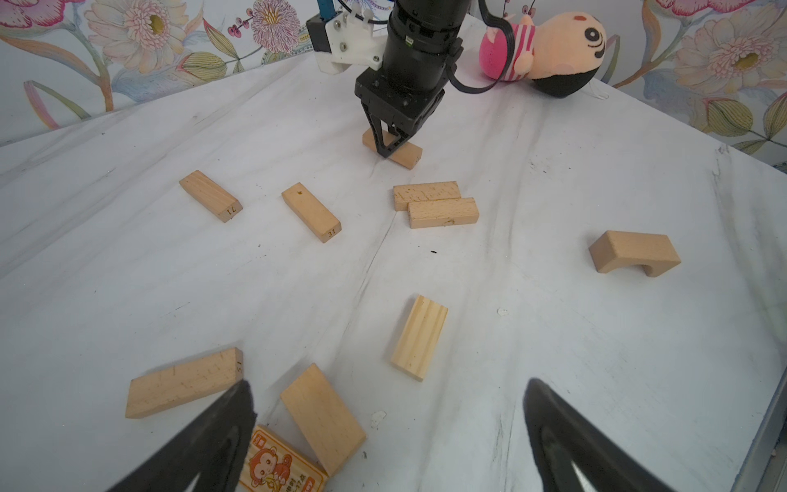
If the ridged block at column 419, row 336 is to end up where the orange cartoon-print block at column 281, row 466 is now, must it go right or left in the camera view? left
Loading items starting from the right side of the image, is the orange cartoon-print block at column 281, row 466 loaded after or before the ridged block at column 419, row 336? after
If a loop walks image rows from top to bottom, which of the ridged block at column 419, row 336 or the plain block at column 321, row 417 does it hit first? the ridged block
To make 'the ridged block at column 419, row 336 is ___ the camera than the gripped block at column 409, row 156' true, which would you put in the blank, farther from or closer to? closer to
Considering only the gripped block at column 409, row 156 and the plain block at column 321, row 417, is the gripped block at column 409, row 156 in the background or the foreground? the background
